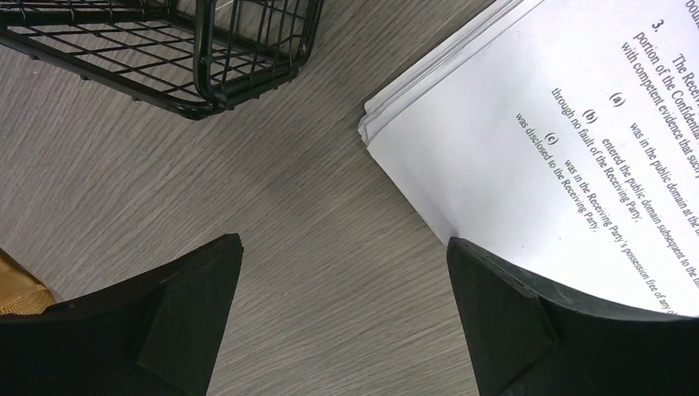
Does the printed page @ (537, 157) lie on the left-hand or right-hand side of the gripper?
right
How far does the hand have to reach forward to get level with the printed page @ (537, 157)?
17 mm
